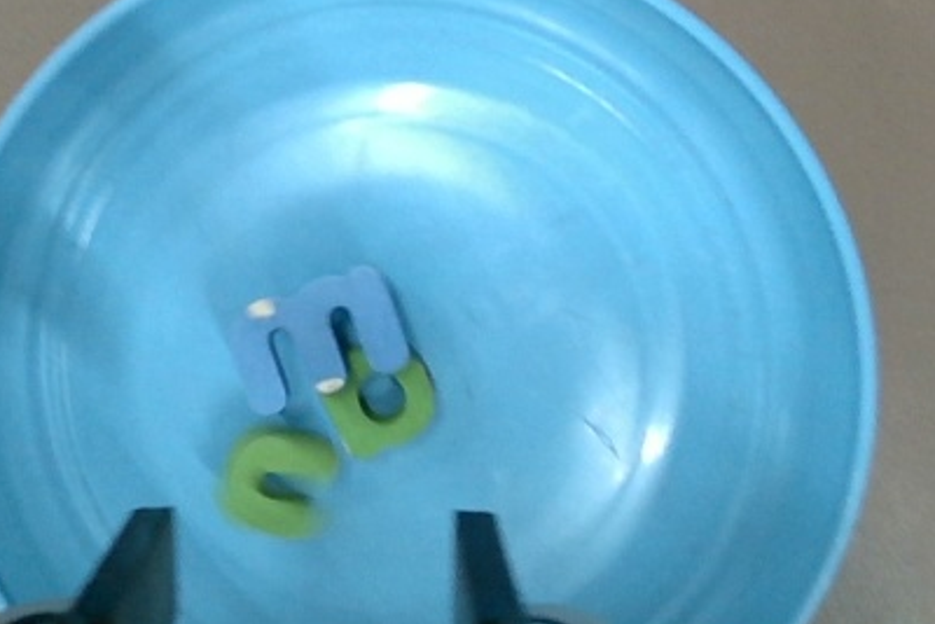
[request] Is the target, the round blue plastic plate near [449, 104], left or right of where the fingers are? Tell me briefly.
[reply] Right!
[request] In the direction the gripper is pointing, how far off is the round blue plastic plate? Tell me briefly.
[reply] 0.043 metres more.
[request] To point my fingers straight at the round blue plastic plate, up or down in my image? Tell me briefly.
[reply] That's a move up.
